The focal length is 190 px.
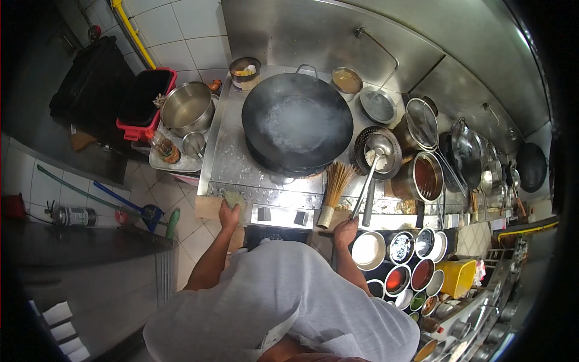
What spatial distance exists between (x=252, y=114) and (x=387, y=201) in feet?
2.464

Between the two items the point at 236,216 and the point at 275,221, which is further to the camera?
the point at 275,221

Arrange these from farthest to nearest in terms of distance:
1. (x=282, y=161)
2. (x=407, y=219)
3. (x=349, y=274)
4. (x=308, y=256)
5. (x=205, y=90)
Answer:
(x=407, y=219)
(x=205, y=90)
(x=282, y=161)
(x=349, y=274)
(x=308, y=256)

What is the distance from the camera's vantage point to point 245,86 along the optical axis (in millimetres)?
868

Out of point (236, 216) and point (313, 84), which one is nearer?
point (236, 216)

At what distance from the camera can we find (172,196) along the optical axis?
138.2cm

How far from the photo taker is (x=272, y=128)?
0.747 m

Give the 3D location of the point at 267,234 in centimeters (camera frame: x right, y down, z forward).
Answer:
(-10.6, 48.5, 137.9)

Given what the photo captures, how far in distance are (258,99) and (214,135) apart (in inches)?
10.92

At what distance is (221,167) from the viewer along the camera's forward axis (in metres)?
0.799

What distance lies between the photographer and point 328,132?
729 millimetres

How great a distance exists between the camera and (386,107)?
0.899 metres

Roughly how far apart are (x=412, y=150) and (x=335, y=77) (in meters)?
0.541

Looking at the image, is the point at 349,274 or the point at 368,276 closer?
the point at 349,274

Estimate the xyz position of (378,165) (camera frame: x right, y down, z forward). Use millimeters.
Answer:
(451, -32, 781)

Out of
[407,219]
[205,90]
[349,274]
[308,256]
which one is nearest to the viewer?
[308,256]

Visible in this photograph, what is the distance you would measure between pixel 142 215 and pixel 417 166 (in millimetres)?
2982

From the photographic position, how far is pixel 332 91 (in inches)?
29.70

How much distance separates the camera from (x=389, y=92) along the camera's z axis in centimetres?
95.1

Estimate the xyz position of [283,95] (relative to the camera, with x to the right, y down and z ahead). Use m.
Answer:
(0.009, -0.334, 0.760)

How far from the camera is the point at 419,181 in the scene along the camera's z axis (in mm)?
1969

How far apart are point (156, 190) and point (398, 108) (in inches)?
78.54

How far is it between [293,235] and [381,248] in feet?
2.628
